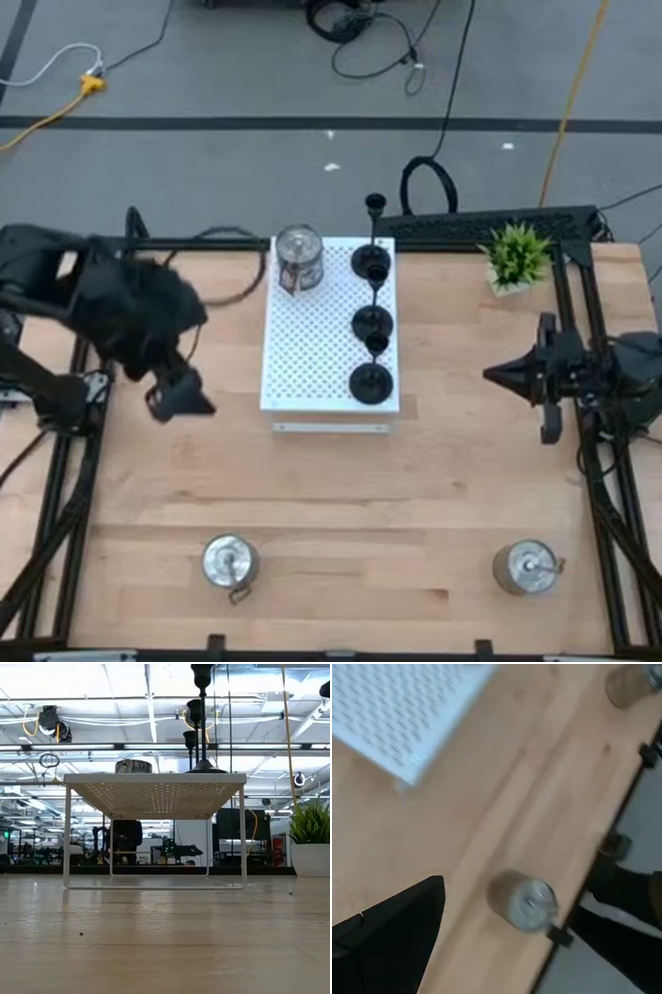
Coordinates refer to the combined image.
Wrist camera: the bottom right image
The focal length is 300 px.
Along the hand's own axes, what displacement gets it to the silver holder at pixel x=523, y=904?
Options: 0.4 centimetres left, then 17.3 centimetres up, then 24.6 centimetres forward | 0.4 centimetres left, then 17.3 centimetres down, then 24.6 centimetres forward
0.4 centimetres left, then 17.3 centimetres down, then 24.6 centimetres forward
